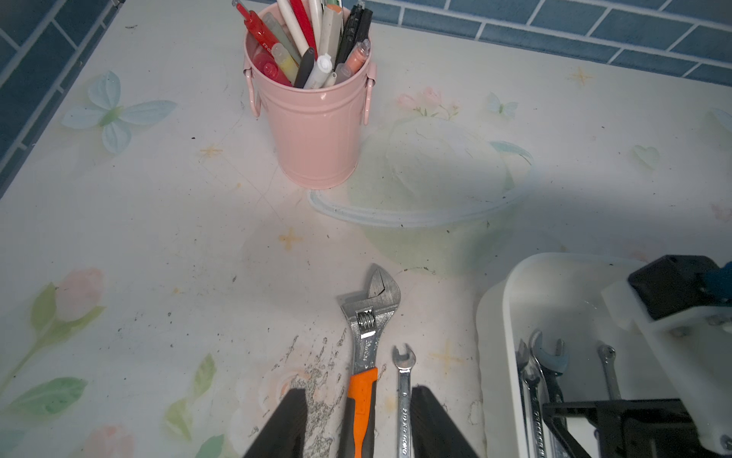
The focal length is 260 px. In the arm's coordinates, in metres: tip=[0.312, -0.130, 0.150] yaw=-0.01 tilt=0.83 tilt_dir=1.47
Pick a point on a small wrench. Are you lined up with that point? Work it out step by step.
Small wrench: at (405, 360)
Where the gripper would land, going straight down: (341, 365)
Offset right in the image ≈ 0.058 m
Offset up in the image ≈ 0.004 m
Image right, in the arm's axes = (cos(yaw), sin(yaw)) = (cos(-0.01), sin(-0.01)) = (1.000, -0.010)
Image up, in the arm's axes = (-sin(yaw), cos(yaw)) = (0.010, 1.000)
Move = offset right × image right + offset up × image up = 0.058 × (1.000, -0.010) + 0.004 × (0.010, 1.000) = (0.058, 0.003) m
New position = tip + move = (0.312, -0.130) + (0.058, 0.003) = (0.370, -0.127) m
Length of the move = √(0.058² + 0.003²) = 0.058 m
Lined up (within 0.02 m)? 0.058 ≥ 0.02, so no
